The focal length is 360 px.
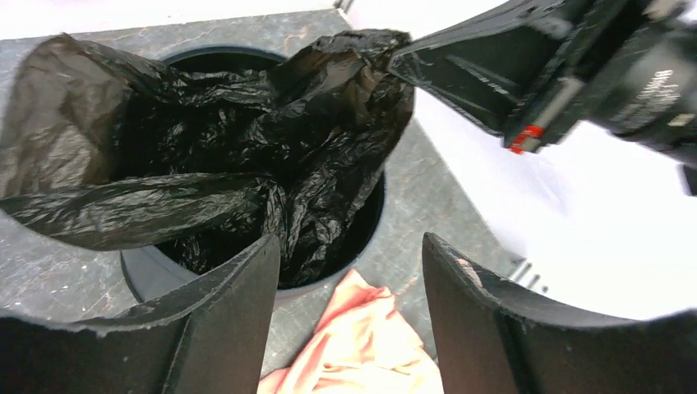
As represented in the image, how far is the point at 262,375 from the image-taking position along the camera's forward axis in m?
0.45

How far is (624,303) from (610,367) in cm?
79.7

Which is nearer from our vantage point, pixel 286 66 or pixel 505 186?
pixel 286 66

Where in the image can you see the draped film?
(124, 209)

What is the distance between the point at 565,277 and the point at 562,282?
0.050 ft

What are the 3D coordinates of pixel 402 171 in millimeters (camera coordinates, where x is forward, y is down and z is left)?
(706, -54, -95)

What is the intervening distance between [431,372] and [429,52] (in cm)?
45.2

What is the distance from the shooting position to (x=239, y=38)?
2.121 ft

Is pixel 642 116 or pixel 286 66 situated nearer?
pixel 642 116

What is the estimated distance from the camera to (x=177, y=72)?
0.27 metres

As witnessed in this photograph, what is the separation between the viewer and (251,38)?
65.9 centimetres

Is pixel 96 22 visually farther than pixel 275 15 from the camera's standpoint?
No

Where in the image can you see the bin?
(146, 271)

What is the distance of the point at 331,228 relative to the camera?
28.6 cm

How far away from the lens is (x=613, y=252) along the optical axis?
0.64 metres

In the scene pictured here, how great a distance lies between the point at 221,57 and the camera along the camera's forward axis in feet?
1.02

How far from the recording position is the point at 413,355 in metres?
0.51

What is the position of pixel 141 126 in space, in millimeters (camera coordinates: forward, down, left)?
(243, -49, 147)

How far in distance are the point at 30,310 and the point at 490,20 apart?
1.654ft
